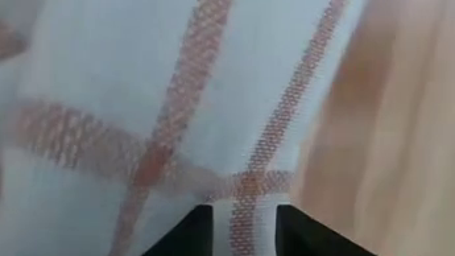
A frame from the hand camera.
sideways alignment to the cloth near (95, 99) ... 3.6 cm to the left
